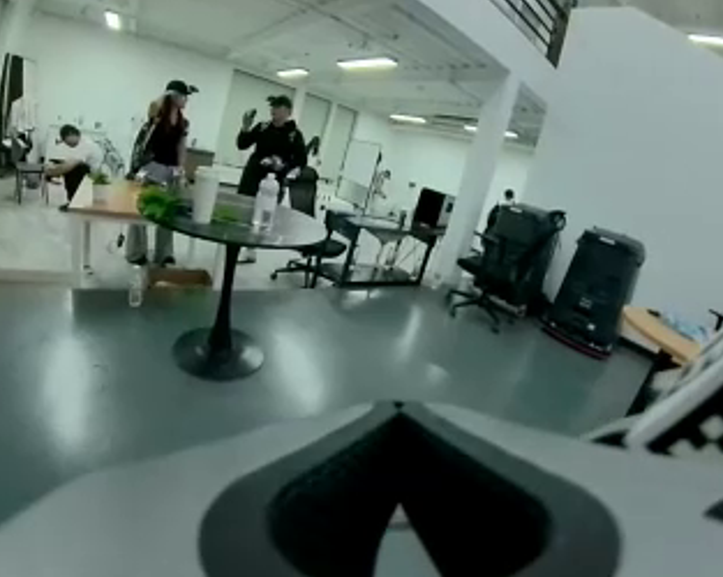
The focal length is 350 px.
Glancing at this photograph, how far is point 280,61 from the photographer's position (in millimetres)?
4561

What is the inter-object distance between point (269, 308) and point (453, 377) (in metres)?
1.312

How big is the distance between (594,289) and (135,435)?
326.2 cm

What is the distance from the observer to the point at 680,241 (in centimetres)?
249.0

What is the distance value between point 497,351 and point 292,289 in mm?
1698

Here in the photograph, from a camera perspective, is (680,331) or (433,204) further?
(433,204)

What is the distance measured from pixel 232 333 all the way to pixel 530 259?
2.294m

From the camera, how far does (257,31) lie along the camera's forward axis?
373.8 cm

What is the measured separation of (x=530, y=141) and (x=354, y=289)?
116.85 inches

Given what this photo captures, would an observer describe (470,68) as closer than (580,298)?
No

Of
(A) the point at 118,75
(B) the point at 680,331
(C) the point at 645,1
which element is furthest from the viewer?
(A) the point at 118,75

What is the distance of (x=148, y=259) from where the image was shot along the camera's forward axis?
9.643ft

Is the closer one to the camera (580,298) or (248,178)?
(580,298)

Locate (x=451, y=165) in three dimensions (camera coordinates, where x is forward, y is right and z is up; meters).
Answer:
(4.569, 1.256, 1.733)

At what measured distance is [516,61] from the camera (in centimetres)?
277.6

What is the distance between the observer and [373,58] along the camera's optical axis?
3788mm

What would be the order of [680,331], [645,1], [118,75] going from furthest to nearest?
1. [118,75]
2. [645,1]
3. [680,331]

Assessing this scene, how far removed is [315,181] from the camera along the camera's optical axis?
3590 mm

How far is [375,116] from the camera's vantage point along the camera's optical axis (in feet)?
17.348

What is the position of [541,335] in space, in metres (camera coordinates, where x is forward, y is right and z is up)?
(2.958, 1.632, -0.474)

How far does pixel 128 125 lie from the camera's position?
4317 millimetres

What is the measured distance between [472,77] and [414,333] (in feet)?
10.330

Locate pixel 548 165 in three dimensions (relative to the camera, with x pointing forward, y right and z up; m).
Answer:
(3.330, 2.057, 1.333)
